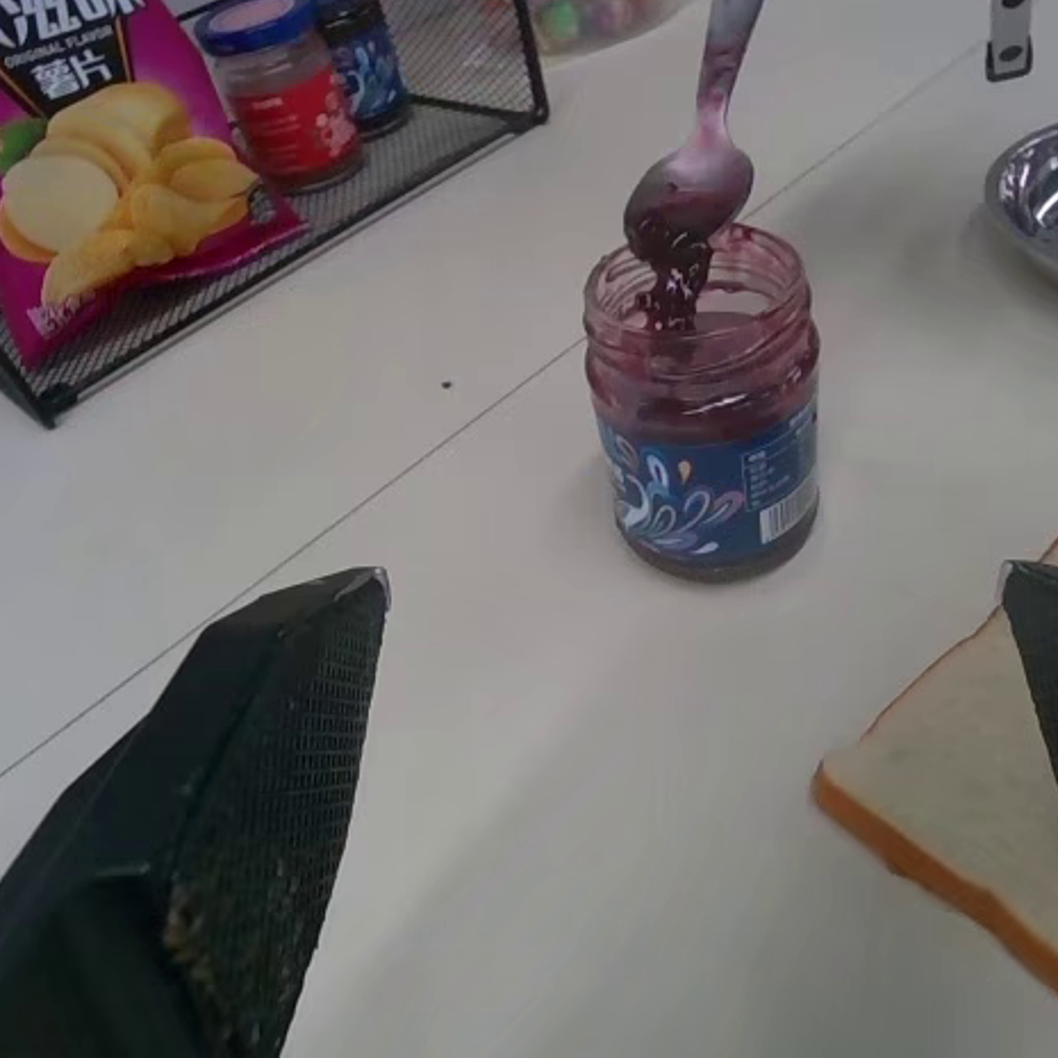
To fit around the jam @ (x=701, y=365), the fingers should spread 54 millimeters.
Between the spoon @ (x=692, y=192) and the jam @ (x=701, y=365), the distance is 38 millimeters.
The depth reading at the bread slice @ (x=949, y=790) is 196 millimeters.
